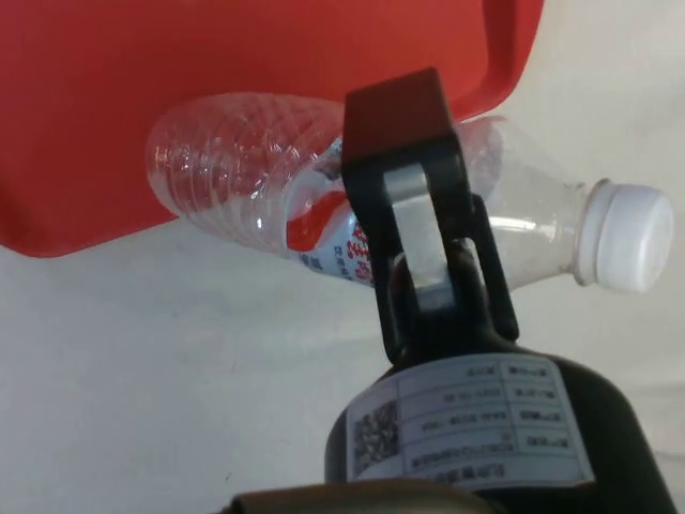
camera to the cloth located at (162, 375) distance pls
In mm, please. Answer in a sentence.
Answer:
From the look of it, the cloth located at (162, 375) is 563mm from the camera.
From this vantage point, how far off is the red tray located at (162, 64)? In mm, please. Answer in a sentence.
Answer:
From the lens, the red tray located at (162, 64) is about 384mm away.
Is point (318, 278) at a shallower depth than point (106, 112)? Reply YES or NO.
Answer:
NO
